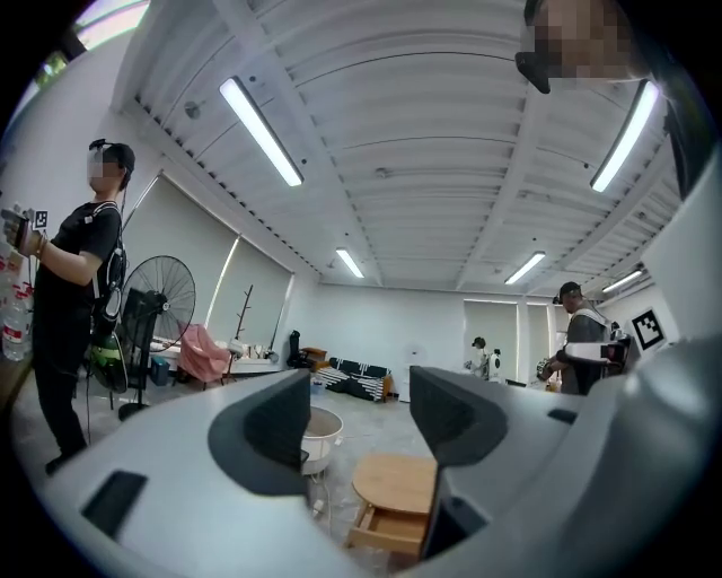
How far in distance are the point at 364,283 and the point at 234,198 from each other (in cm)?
347.6

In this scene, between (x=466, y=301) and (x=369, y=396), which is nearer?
(x=369, y=396)

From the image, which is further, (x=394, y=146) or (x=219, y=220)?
(x=219, y=220)

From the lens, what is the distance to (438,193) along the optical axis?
173.7 centimetres

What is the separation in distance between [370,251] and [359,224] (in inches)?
30.10

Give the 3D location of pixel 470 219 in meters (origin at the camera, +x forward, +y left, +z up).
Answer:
(1.981, -1.440, 0.900)

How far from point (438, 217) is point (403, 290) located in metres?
2.480

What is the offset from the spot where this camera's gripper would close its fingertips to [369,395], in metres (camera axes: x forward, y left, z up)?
(2.888, -0.098, -2.106)

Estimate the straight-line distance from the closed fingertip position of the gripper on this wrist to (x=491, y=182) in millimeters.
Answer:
2204

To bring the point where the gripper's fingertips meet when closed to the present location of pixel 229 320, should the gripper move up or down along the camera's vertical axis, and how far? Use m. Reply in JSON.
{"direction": "down", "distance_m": 0.546}

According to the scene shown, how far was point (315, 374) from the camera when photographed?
3.322 metres

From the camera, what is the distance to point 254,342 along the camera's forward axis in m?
3.035

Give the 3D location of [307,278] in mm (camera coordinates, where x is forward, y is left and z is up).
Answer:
(4441, 1530, 215)

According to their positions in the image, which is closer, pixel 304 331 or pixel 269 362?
pixel 269 362

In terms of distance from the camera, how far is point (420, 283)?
4.125 m

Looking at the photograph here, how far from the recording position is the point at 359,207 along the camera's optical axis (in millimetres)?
2191

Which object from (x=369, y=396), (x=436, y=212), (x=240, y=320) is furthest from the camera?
(x=369, y=396)

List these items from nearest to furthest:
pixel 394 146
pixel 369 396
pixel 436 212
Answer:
1. pixel 394 146
2. pixel 436 212
3. pixel 369 396

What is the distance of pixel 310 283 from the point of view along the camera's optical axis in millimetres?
4599

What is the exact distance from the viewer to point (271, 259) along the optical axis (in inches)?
132.30

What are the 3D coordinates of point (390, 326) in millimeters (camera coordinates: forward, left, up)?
(4070, -659, -1000)

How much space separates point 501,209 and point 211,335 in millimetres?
4421

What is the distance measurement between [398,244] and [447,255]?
3.084ft

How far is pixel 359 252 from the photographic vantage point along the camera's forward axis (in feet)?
10.840

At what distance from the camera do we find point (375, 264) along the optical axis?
11.618ft

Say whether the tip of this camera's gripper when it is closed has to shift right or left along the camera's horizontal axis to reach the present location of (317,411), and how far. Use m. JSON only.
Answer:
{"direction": "left", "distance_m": 0.460}

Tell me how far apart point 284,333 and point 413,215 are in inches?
142.24
